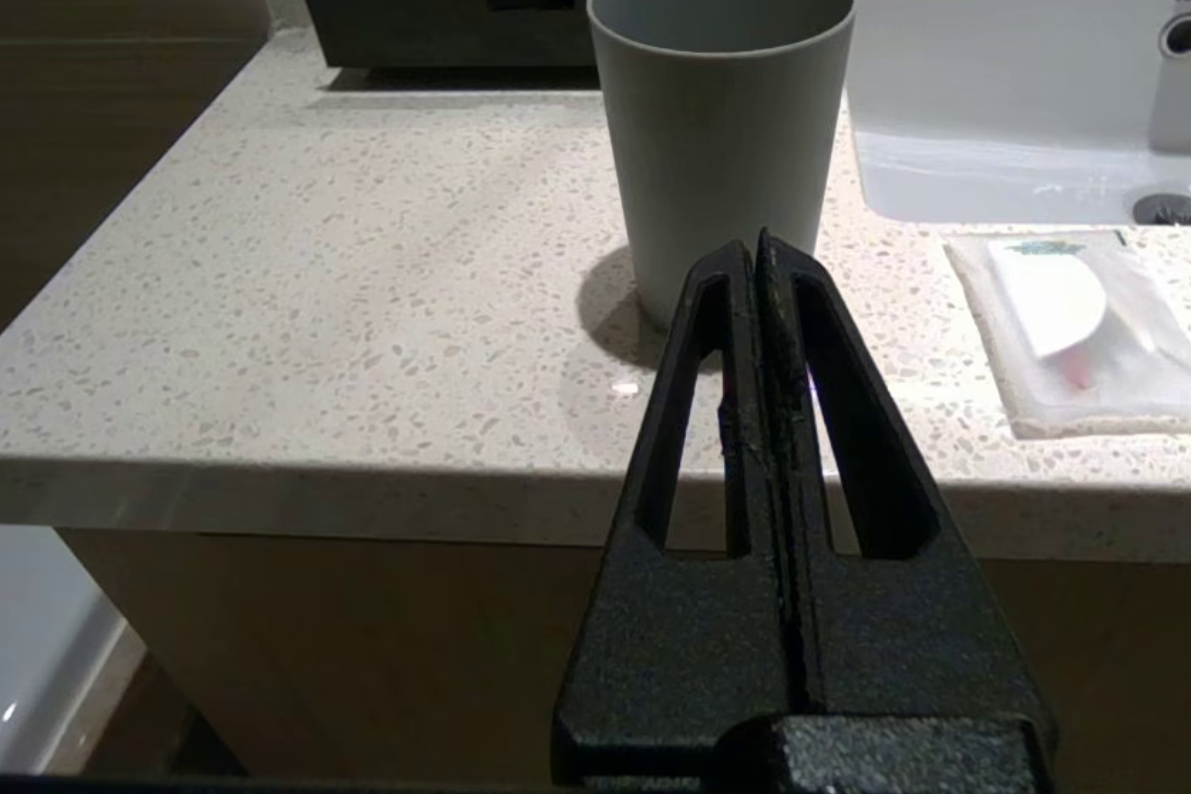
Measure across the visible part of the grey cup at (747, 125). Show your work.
Actual size ≈ 6.5 cm
Edges: (612, 149), (838, 110)
Size in the image = √((838 - 612)² + (149 - 110)²) = 229 px
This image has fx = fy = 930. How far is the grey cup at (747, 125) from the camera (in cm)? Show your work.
Depth = focal length · actual size / size in the image = 930 · 6.5 / 229 = 26.4 cm
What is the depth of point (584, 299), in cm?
33.4
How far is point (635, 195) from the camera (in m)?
0.278
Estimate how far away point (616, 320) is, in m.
0.326
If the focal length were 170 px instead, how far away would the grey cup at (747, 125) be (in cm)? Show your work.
Depth = focal length · actual size / size in the image = 170 · 6.5 / 229 = 4.8 cm
